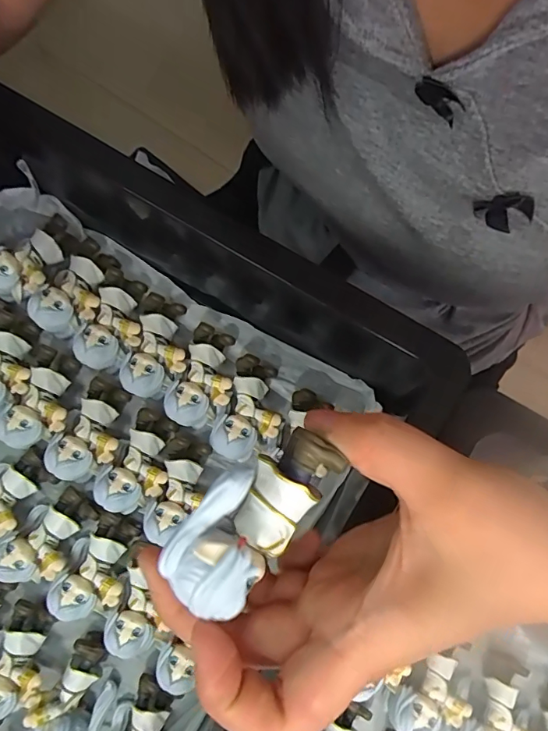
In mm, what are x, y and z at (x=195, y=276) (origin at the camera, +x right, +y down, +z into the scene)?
(-52, -57, 320)

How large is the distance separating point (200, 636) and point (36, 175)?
0.279m

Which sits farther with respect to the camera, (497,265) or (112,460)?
(112,460)

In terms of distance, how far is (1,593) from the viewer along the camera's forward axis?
0.262 meters

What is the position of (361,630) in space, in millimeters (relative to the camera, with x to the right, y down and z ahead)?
(23, 71, 115)

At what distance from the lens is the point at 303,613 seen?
135 millimetres

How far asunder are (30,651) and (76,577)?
0.050m

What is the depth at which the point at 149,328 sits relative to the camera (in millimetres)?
292

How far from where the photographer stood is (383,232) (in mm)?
278

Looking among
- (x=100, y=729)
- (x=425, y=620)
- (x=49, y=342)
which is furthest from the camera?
(x=49, y=342)

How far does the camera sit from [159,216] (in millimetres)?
320

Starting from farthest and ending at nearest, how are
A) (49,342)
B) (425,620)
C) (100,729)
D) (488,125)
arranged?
(49,342)
(100,729)
(488,125)
(425,620)

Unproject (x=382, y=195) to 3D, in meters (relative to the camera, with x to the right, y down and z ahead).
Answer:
(0.058, -0.088, 0.260)

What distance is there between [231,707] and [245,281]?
251mm

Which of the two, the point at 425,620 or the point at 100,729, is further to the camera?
the point at 100,729

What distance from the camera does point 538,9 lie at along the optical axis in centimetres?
16.3

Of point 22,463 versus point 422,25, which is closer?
point 422,25

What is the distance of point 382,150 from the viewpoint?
0.251m

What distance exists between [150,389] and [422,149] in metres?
0.193

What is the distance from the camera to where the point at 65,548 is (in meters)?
0.272

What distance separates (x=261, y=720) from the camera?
109 millimetres

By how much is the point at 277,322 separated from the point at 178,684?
0.223 metres
